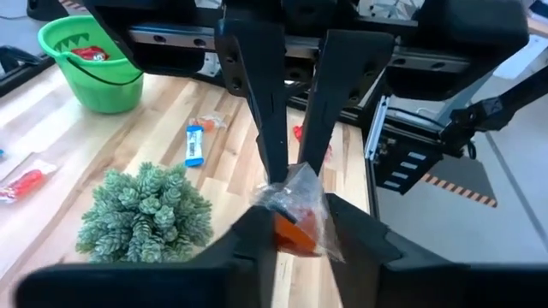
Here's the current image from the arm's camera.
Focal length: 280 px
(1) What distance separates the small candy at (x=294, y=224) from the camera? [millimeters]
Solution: It's 97 millimeters away.
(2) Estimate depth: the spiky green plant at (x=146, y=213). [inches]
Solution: Depth: 11.5 inches.
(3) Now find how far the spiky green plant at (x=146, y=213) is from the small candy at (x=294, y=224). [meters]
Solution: Roughly 0.246 meters.
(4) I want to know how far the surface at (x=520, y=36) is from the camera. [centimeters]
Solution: Depth: 11.2 centimeters.
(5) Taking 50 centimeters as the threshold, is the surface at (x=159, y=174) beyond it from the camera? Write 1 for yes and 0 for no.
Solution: 0
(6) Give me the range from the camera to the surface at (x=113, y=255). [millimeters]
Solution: The camera is 284 millimeters from the surface at (x=113, y=255).
